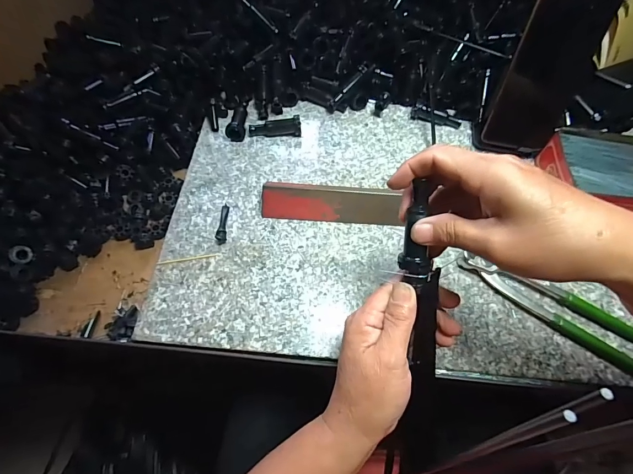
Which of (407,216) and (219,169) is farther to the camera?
(219,169)

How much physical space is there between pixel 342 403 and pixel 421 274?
106mm

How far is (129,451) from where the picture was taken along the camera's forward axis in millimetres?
878

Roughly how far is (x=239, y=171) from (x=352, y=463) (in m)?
0.323

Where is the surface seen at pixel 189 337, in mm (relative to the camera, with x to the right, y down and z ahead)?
(-119, 94, 325)

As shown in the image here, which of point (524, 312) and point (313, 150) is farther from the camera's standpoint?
point (313, 150)

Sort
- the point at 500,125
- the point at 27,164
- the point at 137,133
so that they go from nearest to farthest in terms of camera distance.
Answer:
the point at 27,164 → the point at 137,133 → the point at 500,125

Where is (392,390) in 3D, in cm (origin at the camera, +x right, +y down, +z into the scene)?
(5.0, 10.0, 22.6)

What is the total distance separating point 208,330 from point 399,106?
15.43 inches

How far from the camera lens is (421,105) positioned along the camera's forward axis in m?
0.473

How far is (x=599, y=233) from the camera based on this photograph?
17.6 cm

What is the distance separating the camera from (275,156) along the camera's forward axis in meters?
0.440

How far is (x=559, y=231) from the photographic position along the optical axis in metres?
0.181

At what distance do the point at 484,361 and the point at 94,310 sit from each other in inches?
15.43

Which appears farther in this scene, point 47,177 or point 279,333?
point 47,177

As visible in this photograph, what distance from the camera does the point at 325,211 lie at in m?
0.392

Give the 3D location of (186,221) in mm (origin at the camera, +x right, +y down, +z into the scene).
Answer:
(-145, -17, 387)

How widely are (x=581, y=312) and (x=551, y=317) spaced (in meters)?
0.043

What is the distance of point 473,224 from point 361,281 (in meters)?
0.164

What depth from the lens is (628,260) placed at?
17.7 cm

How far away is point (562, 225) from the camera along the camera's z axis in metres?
0.181

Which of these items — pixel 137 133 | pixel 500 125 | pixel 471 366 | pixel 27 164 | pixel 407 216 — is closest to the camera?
pixel 407 216

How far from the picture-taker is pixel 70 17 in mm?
542
